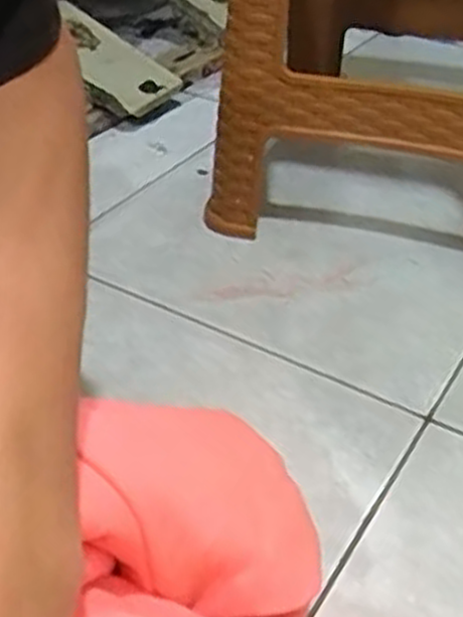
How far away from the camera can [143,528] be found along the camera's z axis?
13.12 inches

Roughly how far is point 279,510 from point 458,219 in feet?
1.597

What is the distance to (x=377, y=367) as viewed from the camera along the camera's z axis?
0.646 metres

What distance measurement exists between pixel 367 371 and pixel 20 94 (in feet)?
1.322

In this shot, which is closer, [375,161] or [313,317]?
[313,317]

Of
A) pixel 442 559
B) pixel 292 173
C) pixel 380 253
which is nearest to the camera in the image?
pixel 442 559

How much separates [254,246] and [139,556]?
0.467 meters

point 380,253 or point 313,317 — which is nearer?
point 313,317

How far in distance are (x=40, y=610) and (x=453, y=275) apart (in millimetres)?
566

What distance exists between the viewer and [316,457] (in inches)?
22.92

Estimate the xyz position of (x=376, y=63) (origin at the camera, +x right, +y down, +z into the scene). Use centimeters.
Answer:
(22.5, -37.7, 118.7)

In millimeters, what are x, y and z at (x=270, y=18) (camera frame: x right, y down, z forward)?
(33, -248, 655)

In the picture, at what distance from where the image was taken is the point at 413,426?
1.974 feet

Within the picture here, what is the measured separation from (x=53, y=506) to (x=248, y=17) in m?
0.498

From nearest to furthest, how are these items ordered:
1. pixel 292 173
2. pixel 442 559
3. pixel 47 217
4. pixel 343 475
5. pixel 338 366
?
1. pixel 47 217
2. pixel 442 559
3. pixel 343 475
4. pixel 338 366
5. pixel 292 173

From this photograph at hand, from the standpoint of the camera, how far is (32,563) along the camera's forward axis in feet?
0.824

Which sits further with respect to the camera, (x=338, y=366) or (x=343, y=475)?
(x=338, y=366)

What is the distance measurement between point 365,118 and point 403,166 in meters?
0.230

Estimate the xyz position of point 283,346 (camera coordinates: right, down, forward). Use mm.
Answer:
(43, 30, 662)

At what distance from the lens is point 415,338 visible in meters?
0.670

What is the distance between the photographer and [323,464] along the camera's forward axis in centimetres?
57.6

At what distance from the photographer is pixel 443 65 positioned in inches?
47.84

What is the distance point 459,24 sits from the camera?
0.928 m
